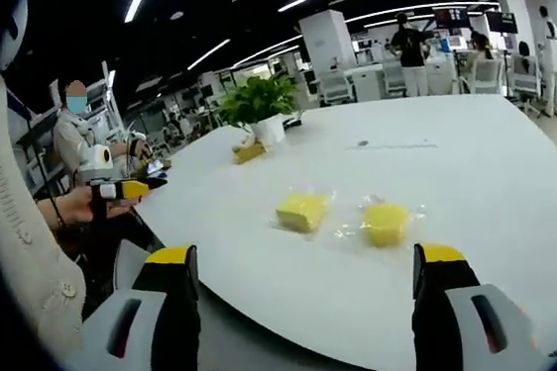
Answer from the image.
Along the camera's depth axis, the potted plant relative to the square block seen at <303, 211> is farther.
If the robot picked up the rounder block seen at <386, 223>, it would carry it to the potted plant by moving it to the left in the frame.
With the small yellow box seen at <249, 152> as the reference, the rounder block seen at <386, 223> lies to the right in the picture.
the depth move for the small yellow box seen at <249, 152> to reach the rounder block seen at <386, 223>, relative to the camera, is closer
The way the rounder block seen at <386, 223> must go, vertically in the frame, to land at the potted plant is up.
